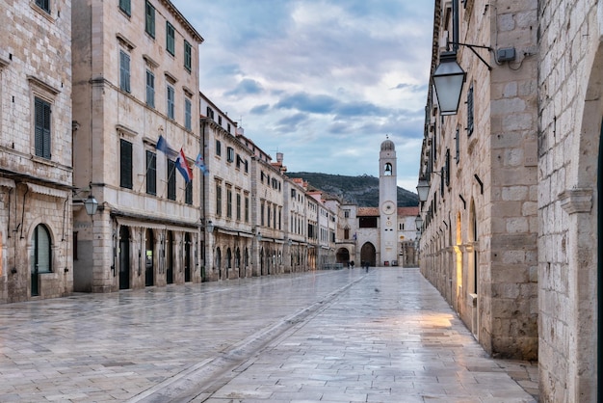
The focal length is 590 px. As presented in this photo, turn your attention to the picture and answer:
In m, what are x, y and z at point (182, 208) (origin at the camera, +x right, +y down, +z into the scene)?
(-6.56, 0.40, 32.75)

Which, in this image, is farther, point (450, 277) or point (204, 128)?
point (204, 128)

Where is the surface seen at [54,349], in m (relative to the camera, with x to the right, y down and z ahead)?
(-4.08, 2.44, 9.81)

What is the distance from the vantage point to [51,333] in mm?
11836

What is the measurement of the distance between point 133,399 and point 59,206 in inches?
662

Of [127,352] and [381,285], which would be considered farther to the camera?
[381,285]

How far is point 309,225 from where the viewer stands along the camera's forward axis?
75.7 m

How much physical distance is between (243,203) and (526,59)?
1504 inches

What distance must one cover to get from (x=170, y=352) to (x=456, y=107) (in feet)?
19.8

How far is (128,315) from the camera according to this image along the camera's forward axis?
1550 centimetres

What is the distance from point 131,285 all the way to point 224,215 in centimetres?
1494

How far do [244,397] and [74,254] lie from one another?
19.6 meters

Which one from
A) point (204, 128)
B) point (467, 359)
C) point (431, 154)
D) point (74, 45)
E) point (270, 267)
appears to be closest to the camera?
point (467, 359)

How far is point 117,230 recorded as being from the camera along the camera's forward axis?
82.8 ft

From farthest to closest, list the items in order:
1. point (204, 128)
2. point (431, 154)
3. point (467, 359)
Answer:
point (204, 128) → point (431, 154) → point (467, 359)

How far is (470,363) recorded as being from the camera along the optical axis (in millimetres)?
8594

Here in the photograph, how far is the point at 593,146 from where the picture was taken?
4582 mm

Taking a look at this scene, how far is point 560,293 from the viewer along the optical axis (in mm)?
5414

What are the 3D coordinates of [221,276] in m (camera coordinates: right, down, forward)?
(-5.40, 5.01, 39.88)

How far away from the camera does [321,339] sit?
437 inches

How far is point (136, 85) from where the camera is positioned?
27562 mm

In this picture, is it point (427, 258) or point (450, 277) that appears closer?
point (450, 277)

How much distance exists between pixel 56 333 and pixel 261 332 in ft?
13.4
